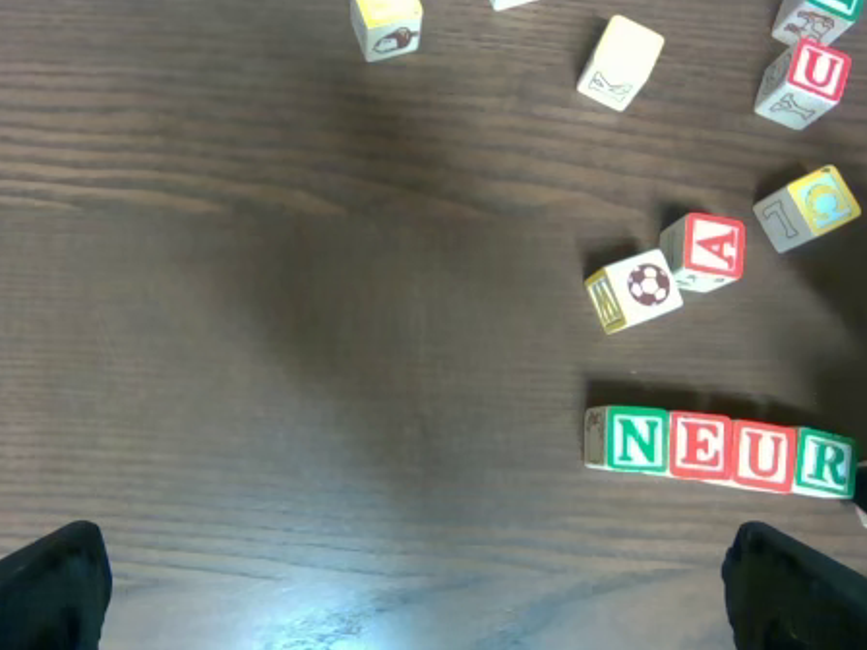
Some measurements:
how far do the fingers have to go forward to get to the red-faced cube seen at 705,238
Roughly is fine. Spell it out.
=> Twenty-three centimetres
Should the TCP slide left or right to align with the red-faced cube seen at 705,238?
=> Right
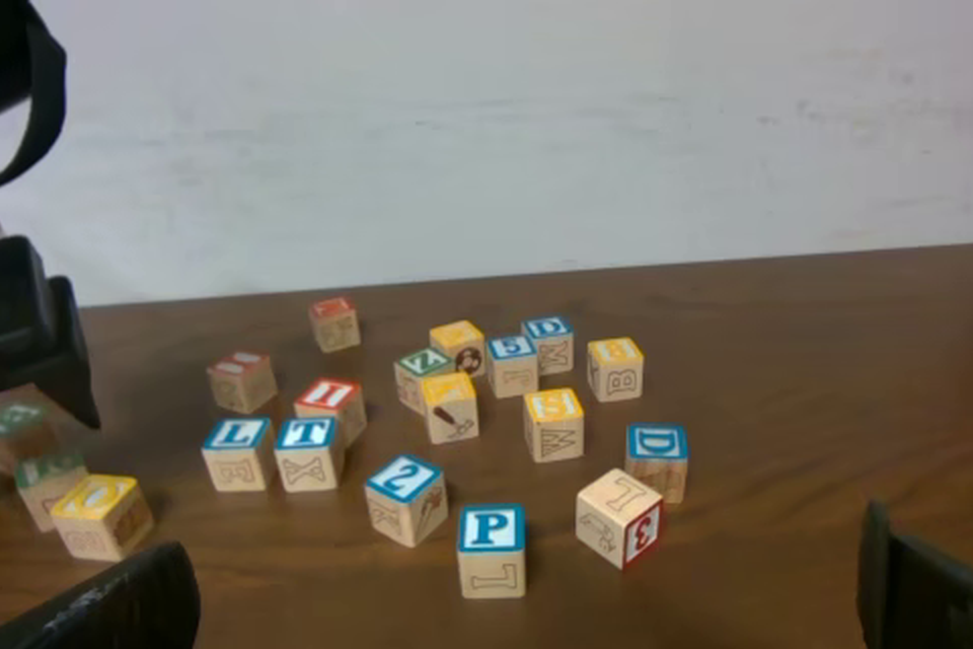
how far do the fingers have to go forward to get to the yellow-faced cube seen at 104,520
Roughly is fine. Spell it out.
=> Eighteen centimetres
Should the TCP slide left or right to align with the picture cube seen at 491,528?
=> Left
